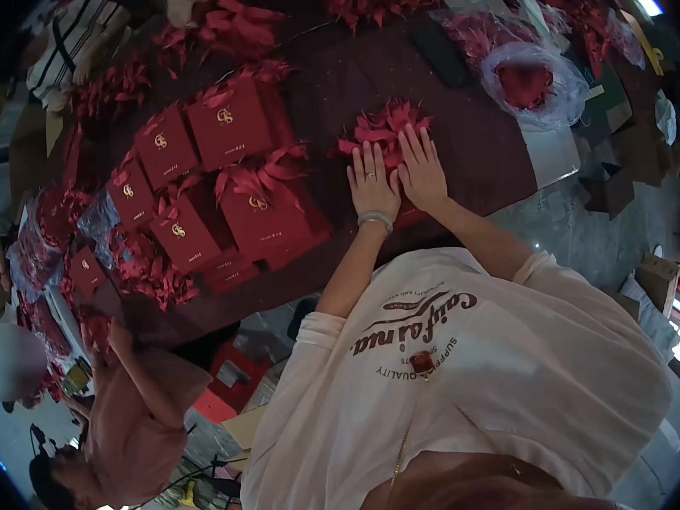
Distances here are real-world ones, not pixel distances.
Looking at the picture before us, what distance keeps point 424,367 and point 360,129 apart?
42.5 centimetres

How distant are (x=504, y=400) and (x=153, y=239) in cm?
75.9

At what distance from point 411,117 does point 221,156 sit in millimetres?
370

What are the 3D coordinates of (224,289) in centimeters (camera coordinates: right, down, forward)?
(-28.2, 8.2, 58.7)

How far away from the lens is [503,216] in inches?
52.45

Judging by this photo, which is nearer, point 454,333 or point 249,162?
point 454,333

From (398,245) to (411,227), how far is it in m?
0.05

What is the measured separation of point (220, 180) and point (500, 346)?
45.3 cm

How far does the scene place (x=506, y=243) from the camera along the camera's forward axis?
0.33 m

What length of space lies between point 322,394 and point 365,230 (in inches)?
11.43

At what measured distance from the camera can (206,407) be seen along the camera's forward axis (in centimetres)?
117.4

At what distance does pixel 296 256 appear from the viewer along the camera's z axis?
537mm

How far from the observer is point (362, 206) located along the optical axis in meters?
0.47

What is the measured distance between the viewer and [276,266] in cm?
54.1

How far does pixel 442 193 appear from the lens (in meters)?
0.44

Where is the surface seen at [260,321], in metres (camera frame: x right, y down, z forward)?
(-0.489, 0.405, 1.503)

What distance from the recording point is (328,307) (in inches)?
14.20

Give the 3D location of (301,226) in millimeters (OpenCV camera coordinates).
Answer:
(-68, -50, 458)

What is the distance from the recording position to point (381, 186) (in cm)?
45.4
